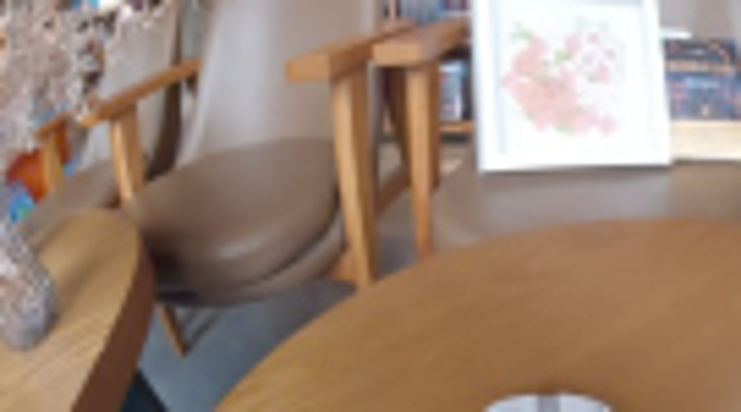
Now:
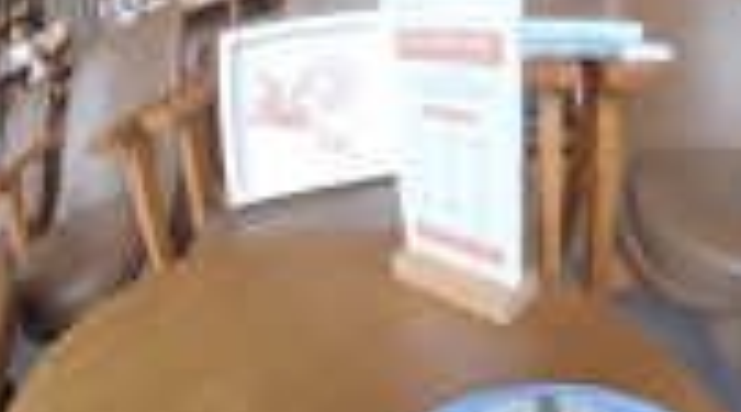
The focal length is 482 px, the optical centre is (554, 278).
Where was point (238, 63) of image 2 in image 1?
[496, 10]
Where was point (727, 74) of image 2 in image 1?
out of view
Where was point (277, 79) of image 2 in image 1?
[539, 38]
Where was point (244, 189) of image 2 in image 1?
[499, 154]
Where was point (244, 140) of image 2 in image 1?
[500, 99]
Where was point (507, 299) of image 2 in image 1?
out of view
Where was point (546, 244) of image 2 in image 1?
out of view
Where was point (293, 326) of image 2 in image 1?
out of view
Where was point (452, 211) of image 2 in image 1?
out of view
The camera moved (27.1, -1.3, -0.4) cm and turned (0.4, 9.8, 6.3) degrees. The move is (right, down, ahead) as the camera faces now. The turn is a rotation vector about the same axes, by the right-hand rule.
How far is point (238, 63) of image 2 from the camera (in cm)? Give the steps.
In image 1: (496, 10)
Lens distortion: too large to triangulate
Estimated depth ≈ 56.7 cm
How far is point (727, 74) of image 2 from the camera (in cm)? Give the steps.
In image 1: out of view, so can't triangulate
Estimated depth ≈ 86.8 cm
